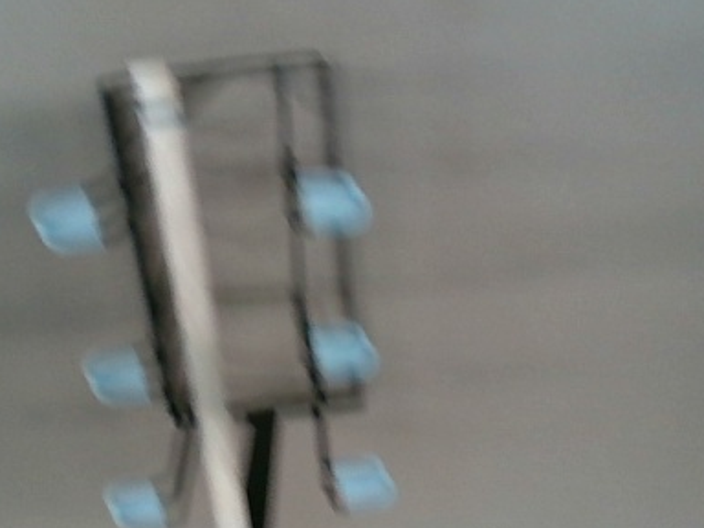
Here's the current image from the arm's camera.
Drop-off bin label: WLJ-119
**Question:** depth from camera for the holder at pixel (303, 297)
No need to be exact.
**Answer:** 454mm.

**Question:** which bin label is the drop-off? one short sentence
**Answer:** The drop-off bin label is WLJ-119.

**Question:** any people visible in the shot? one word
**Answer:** No

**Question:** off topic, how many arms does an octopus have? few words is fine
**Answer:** It has eight arms

**Question:** Is the point at (571, 127) farther from the camera than the point at (358, 349)?
**Answer:** Yep.

**Question:** If I'm looking through this camera, how far away is the point at (576, 125)? No need to be exact.
**Answer:** 427mm.

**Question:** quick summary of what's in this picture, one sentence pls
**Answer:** A blurry shot of a dark wire rack with light blue pieces along both sides and a long white bar in front, against a plain greyish background.

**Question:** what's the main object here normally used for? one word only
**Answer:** Holding

